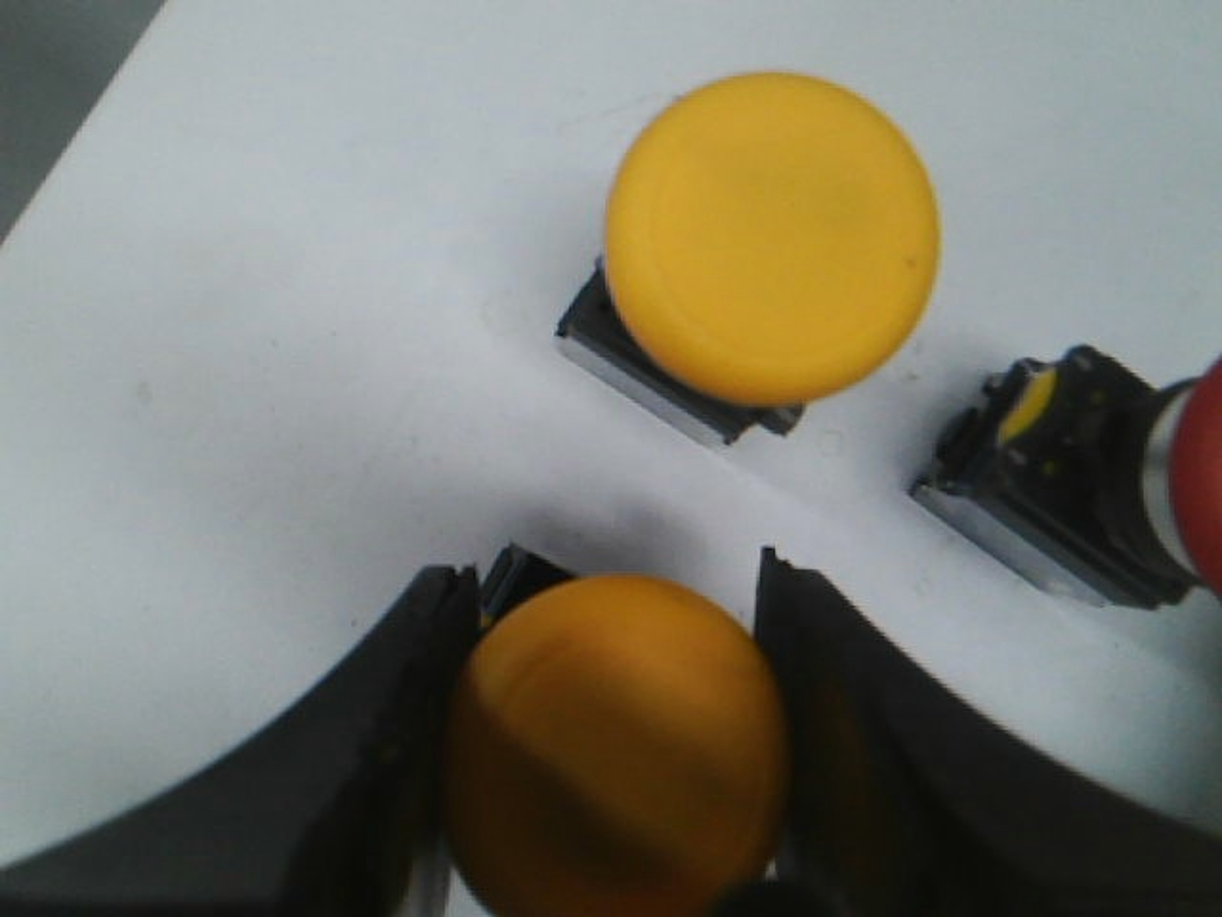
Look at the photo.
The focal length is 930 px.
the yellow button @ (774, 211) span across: 4 cm.
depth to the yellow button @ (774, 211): 11 cm.
